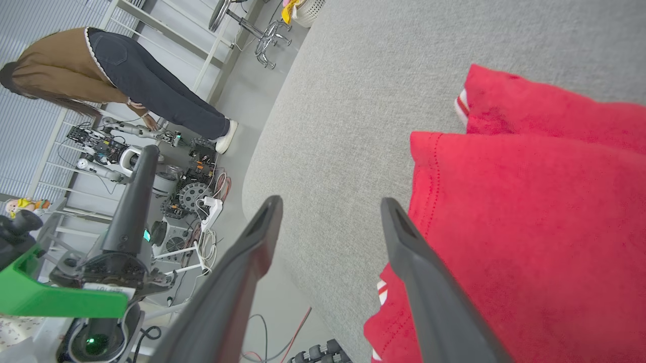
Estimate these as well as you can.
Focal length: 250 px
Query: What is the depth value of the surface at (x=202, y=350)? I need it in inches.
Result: 2.1
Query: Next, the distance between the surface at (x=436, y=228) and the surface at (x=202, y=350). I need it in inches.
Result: 5.4
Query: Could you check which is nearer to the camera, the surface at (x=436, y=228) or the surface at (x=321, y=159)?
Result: surface at (x=436, y=228)
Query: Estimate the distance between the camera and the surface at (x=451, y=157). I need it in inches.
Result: 5.8
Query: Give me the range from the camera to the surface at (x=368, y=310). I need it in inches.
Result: 7.6
